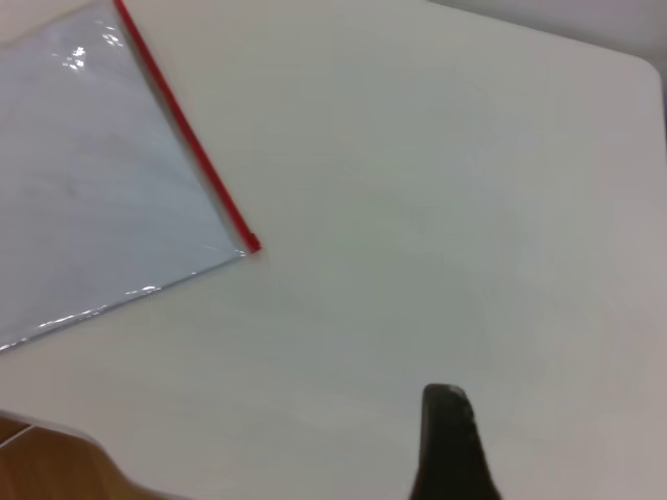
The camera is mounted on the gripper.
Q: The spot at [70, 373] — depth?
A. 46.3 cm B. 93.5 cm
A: A
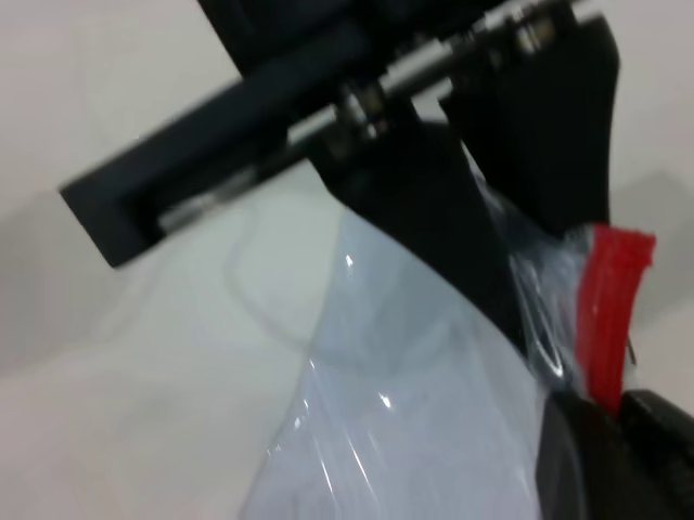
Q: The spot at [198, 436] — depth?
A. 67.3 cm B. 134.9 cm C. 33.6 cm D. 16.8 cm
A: C
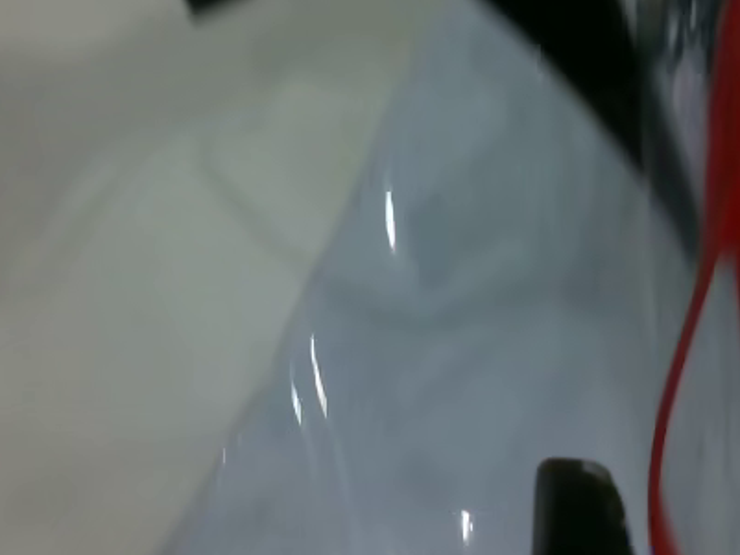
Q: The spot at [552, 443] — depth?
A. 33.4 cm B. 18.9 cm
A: A
